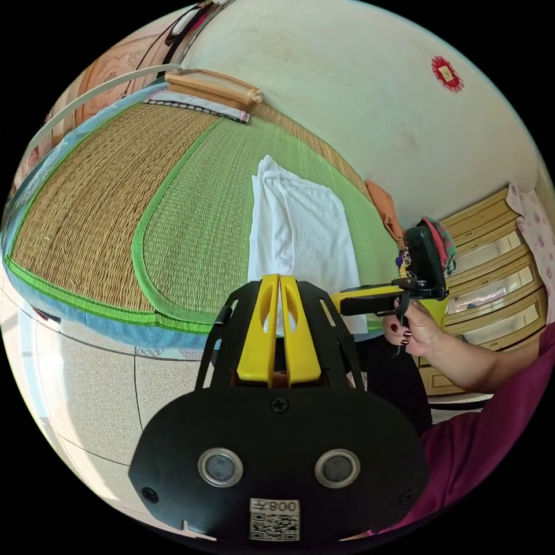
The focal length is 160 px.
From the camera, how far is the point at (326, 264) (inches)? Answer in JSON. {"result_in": 13.0}
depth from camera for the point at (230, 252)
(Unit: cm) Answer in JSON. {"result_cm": 22.6}
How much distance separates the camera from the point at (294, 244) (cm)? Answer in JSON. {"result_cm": 28.9}
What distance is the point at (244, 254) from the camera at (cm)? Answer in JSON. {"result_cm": 23.9}
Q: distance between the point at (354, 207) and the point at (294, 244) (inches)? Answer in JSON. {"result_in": 19.4}
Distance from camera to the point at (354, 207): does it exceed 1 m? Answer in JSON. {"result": false}
